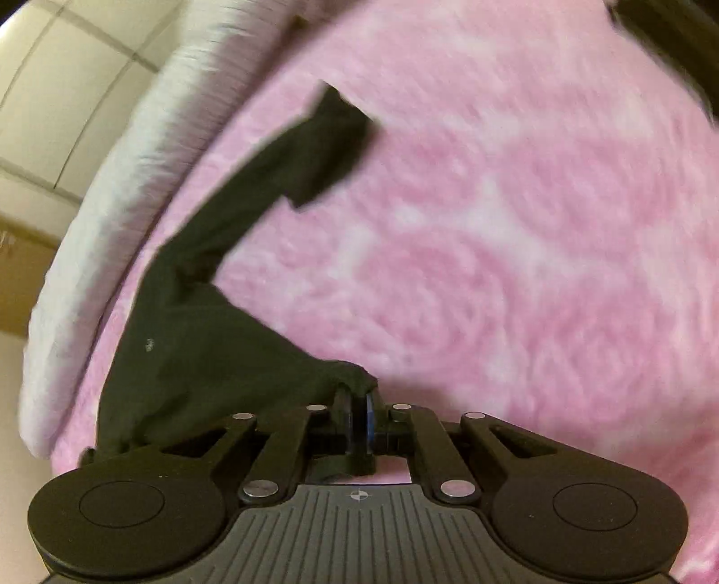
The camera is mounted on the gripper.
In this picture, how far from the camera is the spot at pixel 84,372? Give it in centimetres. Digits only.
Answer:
65.1
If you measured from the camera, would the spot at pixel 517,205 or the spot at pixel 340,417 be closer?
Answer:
spot at pixel 340,417
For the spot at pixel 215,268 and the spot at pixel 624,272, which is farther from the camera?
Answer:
spot at pixel 215,268
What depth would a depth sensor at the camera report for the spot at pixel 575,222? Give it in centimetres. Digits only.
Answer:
16.3
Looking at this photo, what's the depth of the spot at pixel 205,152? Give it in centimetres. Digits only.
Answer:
49.0
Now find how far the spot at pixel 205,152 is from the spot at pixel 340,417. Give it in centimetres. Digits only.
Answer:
55.0
